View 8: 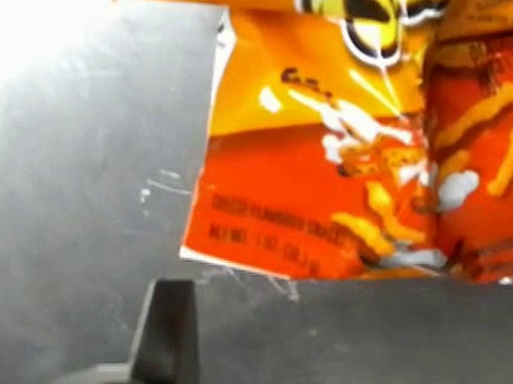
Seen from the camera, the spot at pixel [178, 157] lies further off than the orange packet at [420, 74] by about six centimetres.
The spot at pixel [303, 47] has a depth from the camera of twenty centimetres.
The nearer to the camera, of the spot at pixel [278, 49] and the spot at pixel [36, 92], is the spot at pixel [278, 49].
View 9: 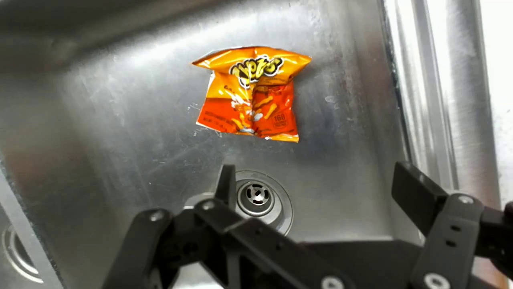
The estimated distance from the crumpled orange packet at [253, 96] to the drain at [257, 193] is fifteen centimetres.
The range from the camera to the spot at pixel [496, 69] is nineteen centimetres.
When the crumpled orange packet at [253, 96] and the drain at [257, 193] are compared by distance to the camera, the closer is the crumpled orange packet.
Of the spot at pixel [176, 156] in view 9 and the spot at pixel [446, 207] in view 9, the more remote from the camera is the spot at pixel [176, 156] in view 9.
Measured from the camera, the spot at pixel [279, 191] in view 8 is twenty-two centimetres away.
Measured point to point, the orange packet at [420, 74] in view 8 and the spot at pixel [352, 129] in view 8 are two centimetres apart.
